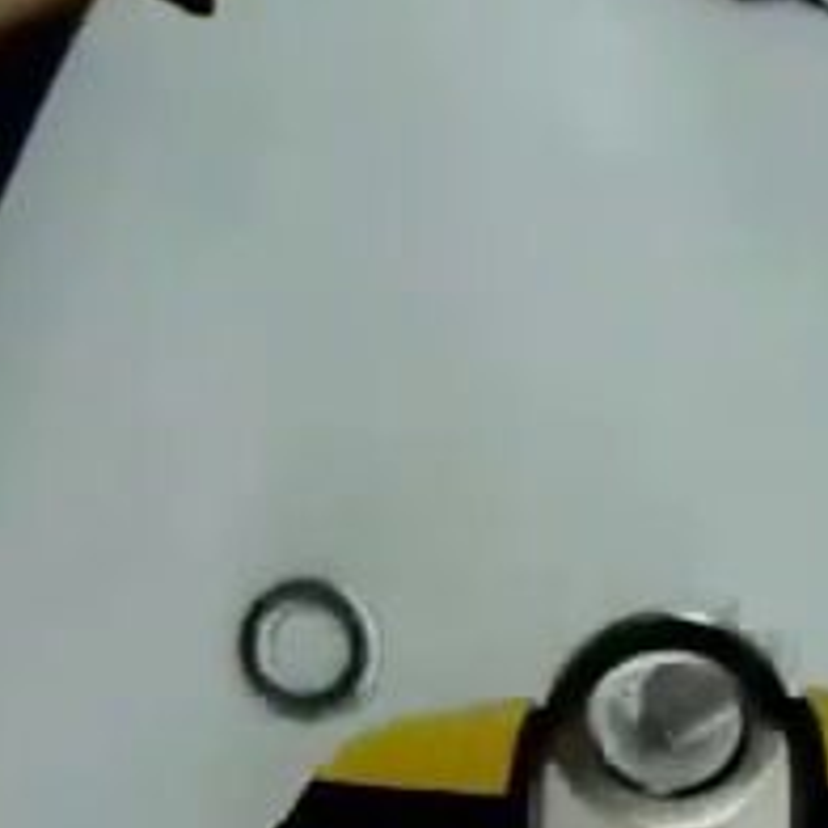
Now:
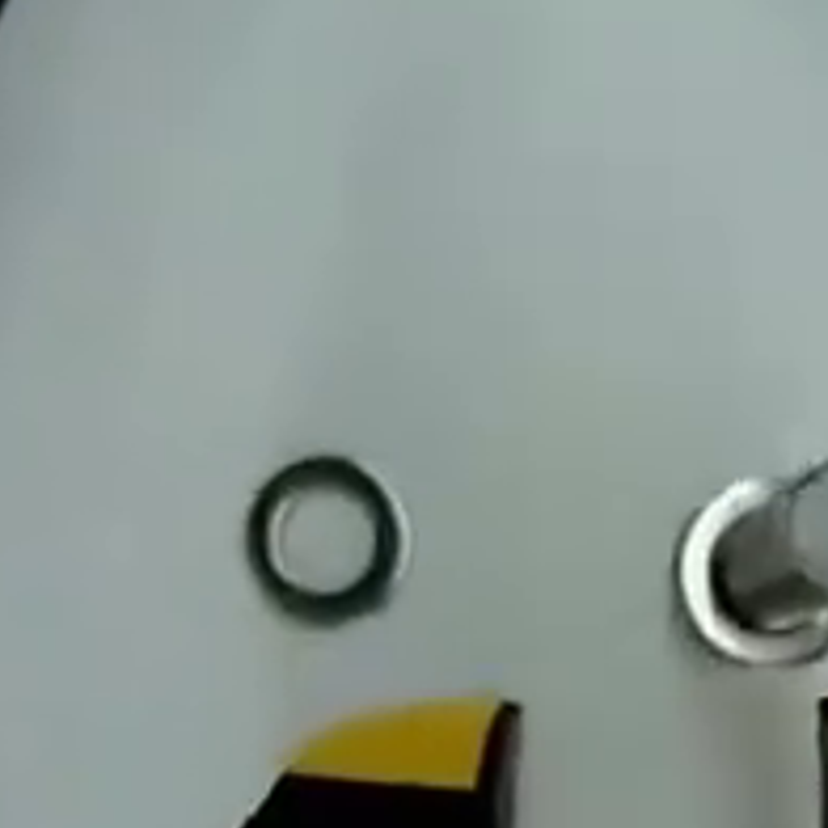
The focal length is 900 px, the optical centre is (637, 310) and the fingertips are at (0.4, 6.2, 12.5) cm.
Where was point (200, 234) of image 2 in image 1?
[204, 377]
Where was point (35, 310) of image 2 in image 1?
[51, 425]
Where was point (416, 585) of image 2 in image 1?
[383, 691]
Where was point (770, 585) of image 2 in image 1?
[678, 708]
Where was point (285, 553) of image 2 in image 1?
[271, 658]
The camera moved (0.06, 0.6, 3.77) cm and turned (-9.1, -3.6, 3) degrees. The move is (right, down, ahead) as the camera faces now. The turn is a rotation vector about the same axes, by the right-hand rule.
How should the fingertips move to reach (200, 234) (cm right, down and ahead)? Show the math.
Same point in image 1: (204, 377)
Lens distortion: large, but it has little effect on this depth
With the camera's turn undone = (204, 377) rotated by (9.1, 3.6, -3) degrees = (272, 254)
Parallax in x = 272 − 200 = 72 px
Pixels from centre = 272 − 637 = -365 px
Depth = (focal length × move right − pixels from centre × move ahead) ÷ parallax = (900 × 0.06 − (-365) × 3.77) ÷ 72 = (54 − (-1376.05)) ÷ 72 = 1430.05 ÷ 72 = 19.9 cm
Right of the camera ≈ -10.6 cm
Down from the camera ≈ -1.8 cm
Offset = (right, down, depth) − fingertips = (-10.6, -1.8, 19.9) − (0.4, 6.2, 12.5) = (-11.0, -8.0, 7.4) cm
Is that point where the fingertips would close? no
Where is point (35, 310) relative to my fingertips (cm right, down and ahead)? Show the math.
Same point in image 1: (51, 425)
Lens distortion: large, but it has little effect on this depth
With the camera's turn undone = (51, 425) rotated by (9.1, 3.6, -3) degrees = (136, 307)
Parallax in x = 136 − 35 = 101 px
Pixels from centre = 136 − 637 = -501 px
Depth = (focal length × move right − pixels from centre × move ahead) ÷ parallax = (900 × 0.06 − (-501) × 3.77) ÷ 101 = (54 − (-1888.77)) ÷ 101 = 1942.77 ÷ 101 = 19.2 cm
Right of the camera ≈ -15.3 cm
Down from the camera ≈ 0.0 cm
Offset = (right, down, depth) − fingertips = (-15.3, 0.0, 19.2) − (0.4, 6.2, 12.5) = (-15.7, -6.2, 6.7) cm
Is that point where the fingertips would close? no
